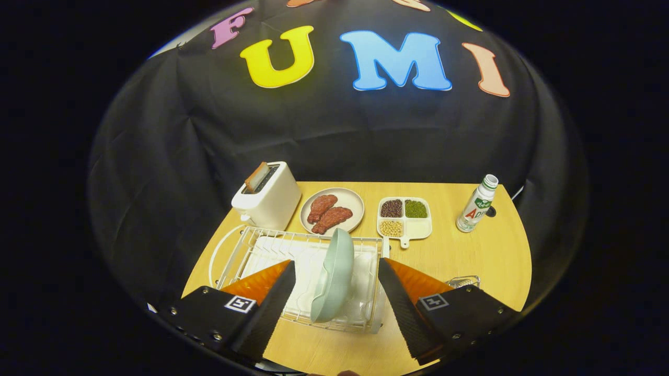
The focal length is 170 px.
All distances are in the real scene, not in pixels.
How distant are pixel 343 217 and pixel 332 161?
0.983 feet

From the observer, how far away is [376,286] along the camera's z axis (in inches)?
12.27

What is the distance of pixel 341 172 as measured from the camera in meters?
0.71

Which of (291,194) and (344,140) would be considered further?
(344,140)

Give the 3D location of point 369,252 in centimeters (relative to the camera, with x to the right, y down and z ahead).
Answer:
(7.2, 15.9, 38.6)

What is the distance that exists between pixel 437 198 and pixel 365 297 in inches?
16.79

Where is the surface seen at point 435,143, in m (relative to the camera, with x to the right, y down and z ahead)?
(0.363, -0.220, 0.546)

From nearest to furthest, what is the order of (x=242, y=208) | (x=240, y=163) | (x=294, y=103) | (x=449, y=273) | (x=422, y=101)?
(x=449, y=273), (x=242, y=208), (x=422, y=101), (x=294, y=103), (x=240, y=163)

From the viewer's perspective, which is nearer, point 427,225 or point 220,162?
point 427,225

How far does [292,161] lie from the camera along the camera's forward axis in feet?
2.32

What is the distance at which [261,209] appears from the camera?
1.338 feet

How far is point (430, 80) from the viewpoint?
37.4 centimetres

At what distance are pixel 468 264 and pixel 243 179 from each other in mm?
1030

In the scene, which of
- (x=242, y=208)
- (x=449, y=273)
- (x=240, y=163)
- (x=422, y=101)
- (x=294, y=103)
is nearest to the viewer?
(x=449, y=273)

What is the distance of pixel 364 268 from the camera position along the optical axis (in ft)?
1.16

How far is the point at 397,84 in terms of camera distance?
0.42m

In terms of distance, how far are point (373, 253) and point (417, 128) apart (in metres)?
0.49

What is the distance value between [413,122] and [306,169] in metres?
0.49

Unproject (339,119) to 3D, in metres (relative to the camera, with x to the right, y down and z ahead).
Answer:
(0.001, -0.304, 0.553)

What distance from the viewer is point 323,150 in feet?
2.14

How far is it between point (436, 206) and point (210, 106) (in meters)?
1.04

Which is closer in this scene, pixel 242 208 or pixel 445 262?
pixel 445 262

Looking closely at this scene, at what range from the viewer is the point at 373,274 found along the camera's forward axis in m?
0.33
